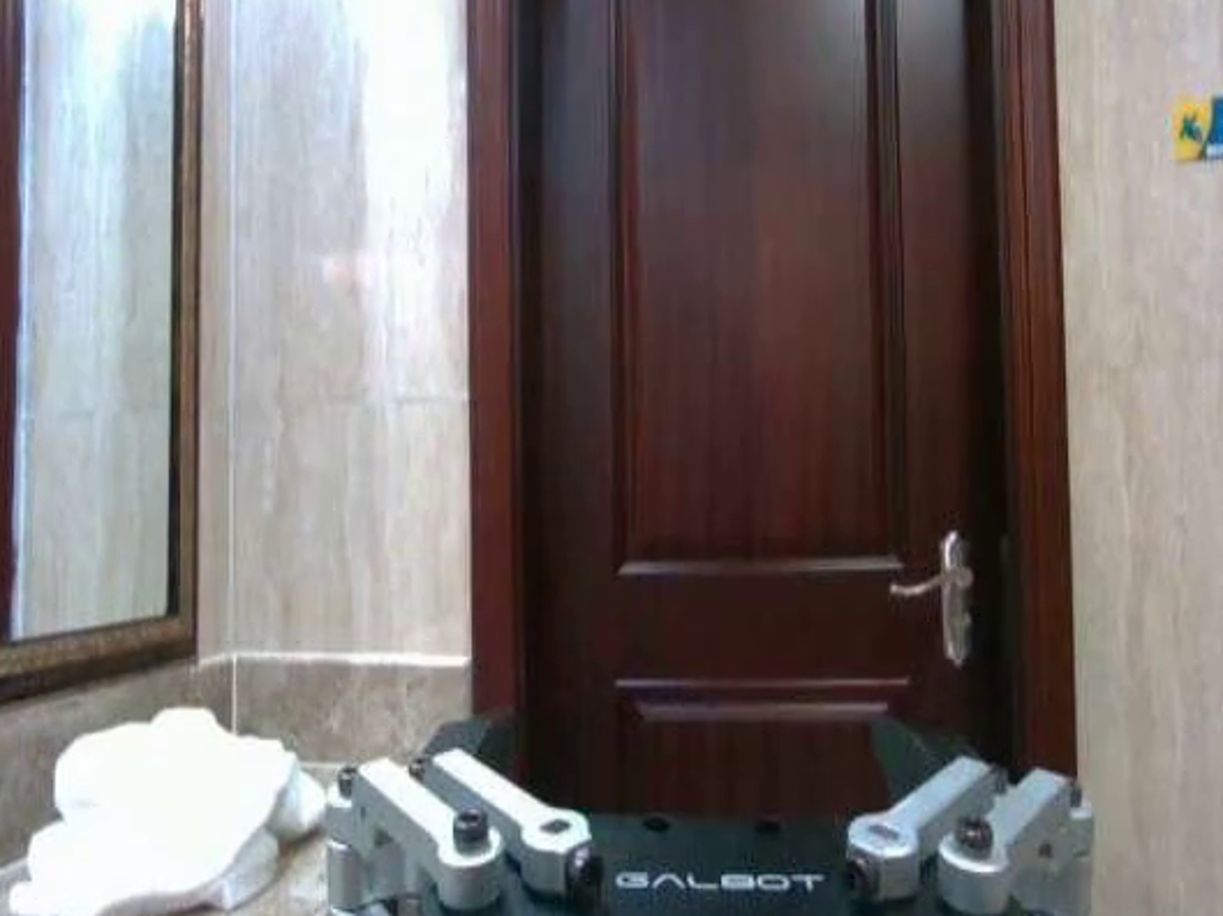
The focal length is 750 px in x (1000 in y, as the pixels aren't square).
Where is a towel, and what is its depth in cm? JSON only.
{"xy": [162, 817], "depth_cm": 72.4}
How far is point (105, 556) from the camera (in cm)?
116.7
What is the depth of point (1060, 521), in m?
1.00
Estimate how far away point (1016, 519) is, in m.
1.03
